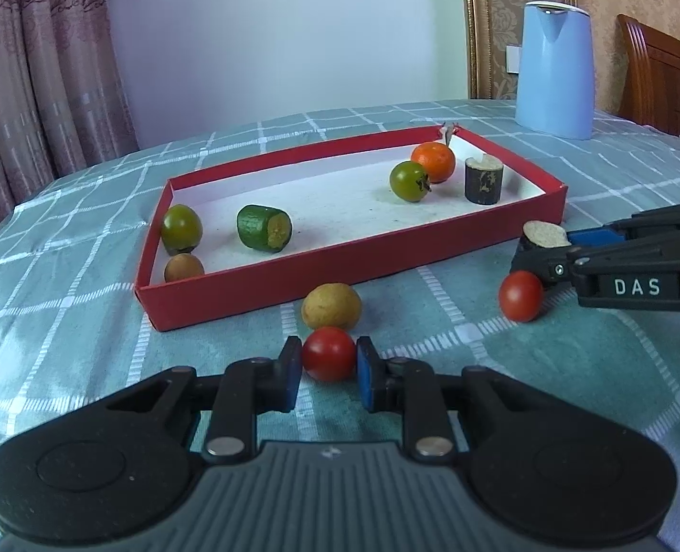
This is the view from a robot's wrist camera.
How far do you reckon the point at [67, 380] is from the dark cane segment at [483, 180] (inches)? Around 13.5 inches.
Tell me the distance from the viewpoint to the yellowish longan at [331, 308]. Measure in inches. Around 7.0 inches.
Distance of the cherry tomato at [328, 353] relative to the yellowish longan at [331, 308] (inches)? Around 1.5 inches.
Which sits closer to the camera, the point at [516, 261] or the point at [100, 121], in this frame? The point at [516, 261].
